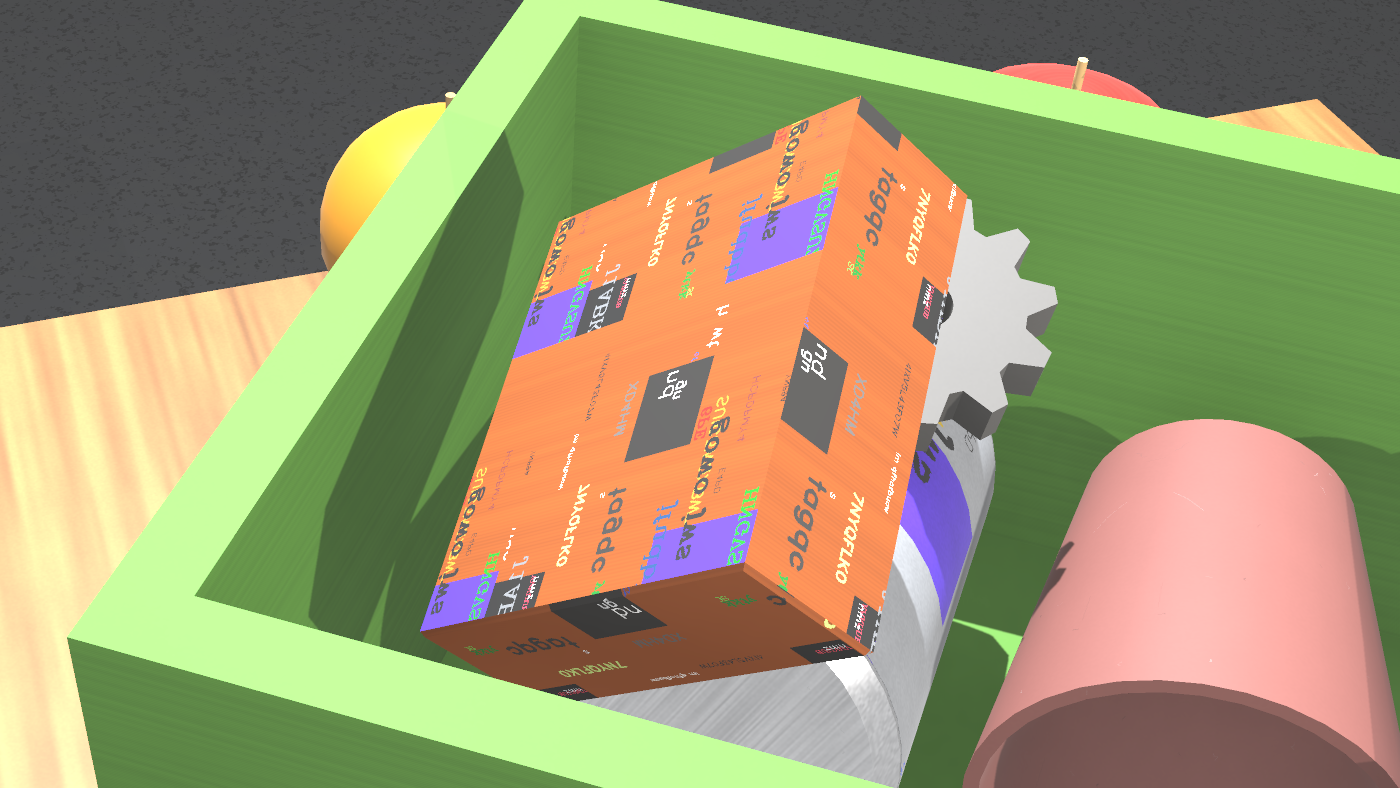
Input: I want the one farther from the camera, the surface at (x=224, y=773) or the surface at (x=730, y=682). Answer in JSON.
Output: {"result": "surface at (x=730, y=682)"}
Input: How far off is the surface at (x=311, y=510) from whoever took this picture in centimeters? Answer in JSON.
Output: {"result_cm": 31.3}
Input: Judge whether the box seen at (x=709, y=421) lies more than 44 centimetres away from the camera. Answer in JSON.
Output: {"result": false}
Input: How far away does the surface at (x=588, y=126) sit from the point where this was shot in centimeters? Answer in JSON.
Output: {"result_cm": 41.9}
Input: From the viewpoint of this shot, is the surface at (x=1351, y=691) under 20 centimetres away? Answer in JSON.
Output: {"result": false}
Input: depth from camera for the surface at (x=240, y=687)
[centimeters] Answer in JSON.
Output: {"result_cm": 26.3}
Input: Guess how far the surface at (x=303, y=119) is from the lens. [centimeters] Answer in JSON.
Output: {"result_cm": 209.0}
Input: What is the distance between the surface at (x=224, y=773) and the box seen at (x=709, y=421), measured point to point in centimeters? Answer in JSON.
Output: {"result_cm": 8.7}
